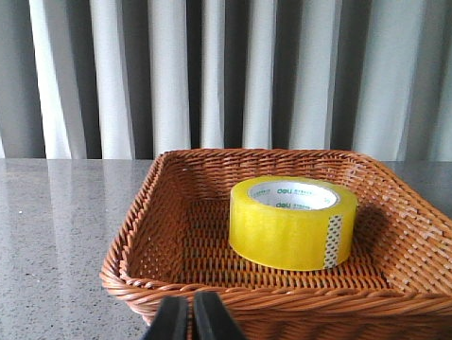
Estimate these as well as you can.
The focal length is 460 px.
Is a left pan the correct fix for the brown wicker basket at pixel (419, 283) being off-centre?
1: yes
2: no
2: no
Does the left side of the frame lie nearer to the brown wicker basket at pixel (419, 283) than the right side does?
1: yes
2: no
2: no
